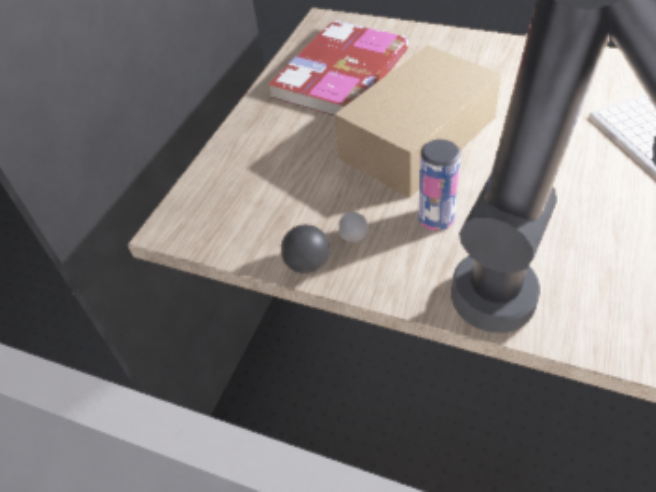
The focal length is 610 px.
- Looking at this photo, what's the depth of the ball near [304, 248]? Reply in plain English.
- The distance between the lens and the ball near [304, 248] is 31.0 inches.
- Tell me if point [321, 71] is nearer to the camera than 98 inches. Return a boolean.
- true
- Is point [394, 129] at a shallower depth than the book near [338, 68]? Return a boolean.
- true
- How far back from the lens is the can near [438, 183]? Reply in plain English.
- The distance between the camera and the can near [438, 183] comes out to 31.0 inches.
